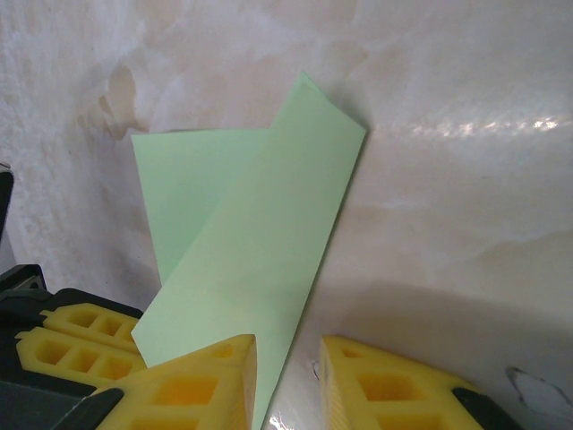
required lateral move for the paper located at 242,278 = left
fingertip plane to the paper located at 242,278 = 0.011 m
